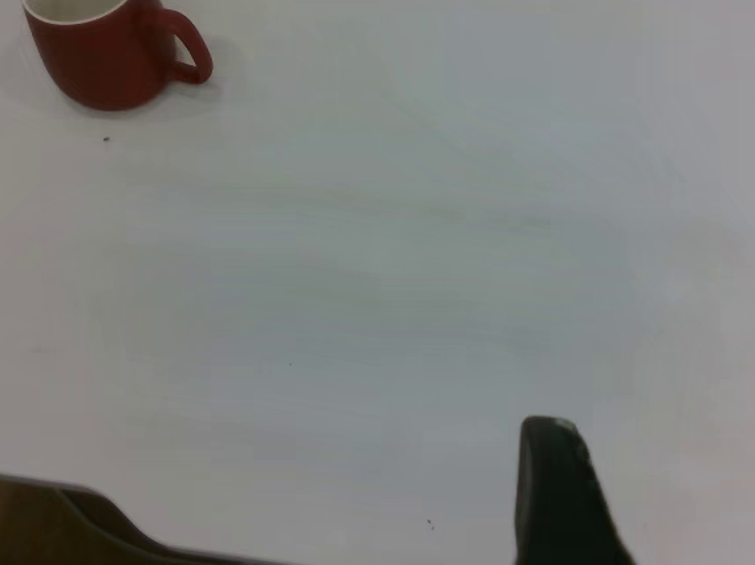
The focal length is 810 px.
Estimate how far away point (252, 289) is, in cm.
52.9
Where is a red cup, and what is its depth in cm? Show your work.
Location: (102, 28)
Edges: (39, 49), (163, 6)
Span in the image = √((163 − 39)² + (49 − 6)²) = 131 px
Actual span ≈ 9.1 cm
Distance from the camera = focal length × actual span / span in the image = 810 × 9.1 / 131 = 56.3 cm
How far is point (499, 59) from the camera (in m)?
0.618
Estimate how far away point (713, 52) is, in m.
0.614
